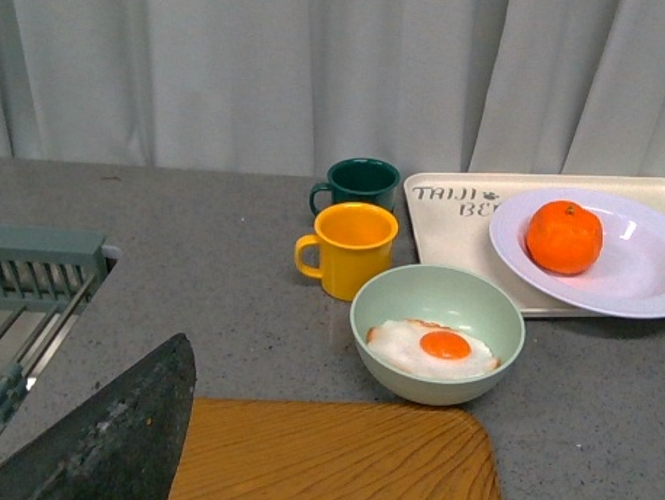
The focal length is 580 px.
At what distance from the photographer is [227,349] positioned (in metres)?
0.49

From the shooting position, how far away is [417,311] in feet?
1.66

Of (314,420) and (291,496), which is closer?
(291,496)

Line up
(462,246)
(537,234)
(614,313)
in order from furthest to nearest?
(462,246), (537,234), (614,313)

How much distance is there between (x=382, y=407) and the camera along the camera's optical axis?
0.43m

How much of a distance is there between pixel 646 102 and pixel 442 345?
42.8 centimetres

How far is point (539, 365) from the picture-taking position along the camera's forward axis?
1.572 feet

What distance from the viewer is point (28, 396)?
45.6cm

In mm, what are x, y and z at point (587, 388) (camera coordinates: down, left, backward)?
(113, -207, -454)

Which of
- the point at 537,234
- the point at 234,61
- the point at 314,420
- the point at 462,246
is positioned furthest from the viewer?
the point at 234,61

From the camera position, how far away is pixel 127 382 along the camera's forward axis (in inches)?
3.36

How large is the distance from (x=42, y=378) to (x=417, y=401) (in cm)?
29.2

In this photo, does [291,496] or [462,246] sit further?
[462,246]

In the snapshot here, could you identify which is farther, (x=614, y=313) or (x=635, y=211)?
(x=635, y=211)

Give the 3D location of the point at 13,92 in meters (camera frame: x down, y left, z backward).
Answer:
(-0.198, 0.399, -0.757)

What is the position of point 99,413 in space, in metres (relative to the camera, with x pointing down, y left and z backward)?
(0.022, 0.031, -0.079)

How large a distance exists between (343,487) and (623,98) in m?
0.55

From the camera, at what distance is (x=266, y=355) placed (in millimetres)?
485

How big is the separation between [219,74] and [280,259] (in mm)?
249

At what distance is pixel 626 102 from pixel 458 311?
0.37 m

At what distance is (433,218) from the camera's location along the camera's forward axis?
26.32 inches

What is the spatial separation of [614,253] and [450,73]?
10.85 inches

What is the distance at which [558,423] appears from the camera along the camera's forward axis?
0.42 m
